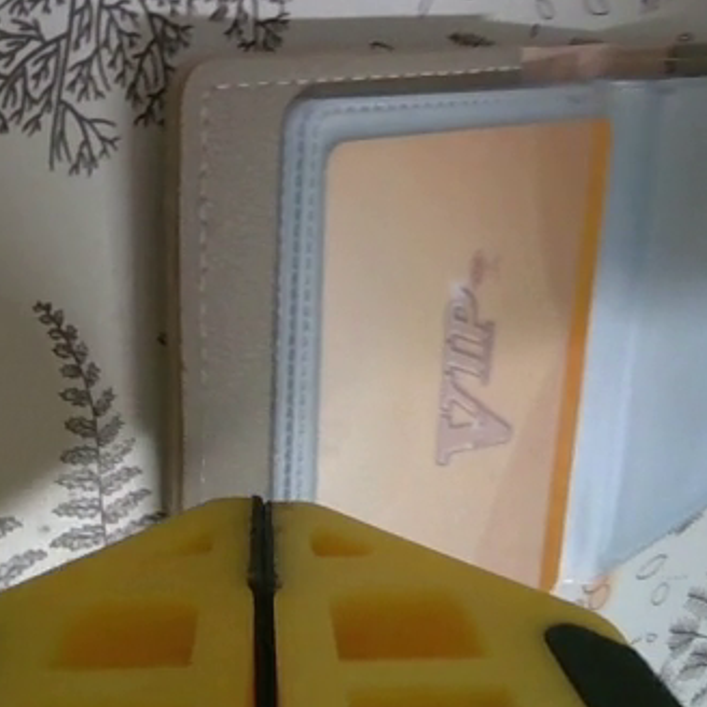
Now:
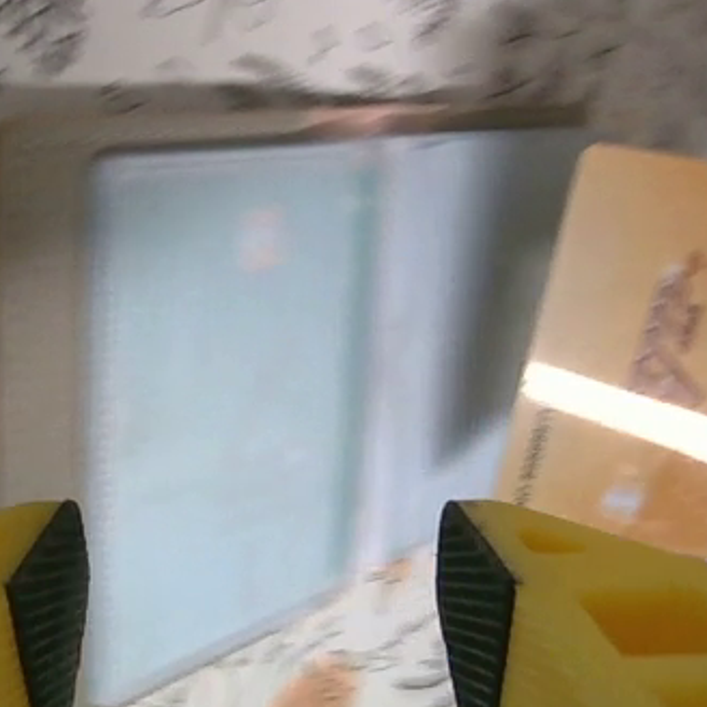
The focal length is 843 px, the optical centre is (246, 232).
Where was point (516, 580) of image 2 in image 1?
on the gripper
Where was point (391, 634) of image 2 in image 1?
hidden
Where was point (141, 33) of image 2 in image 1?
[352, 9]
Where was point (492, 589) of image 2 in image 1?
on the gripper
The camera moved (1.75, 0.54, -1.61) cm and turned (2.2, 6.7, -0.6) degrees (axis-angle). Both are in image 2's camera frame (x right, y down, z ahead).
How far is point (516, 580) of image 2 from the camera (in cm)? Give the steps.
Same point in image 1: it moves with the camera, so can't triangulate
Estimated depth ≈ 7.0 cm
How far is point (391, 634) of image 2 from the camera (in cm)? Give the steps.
Same point in image 1: hidden, so can't triangulate
Estimated depth ≈ 20.7 cm
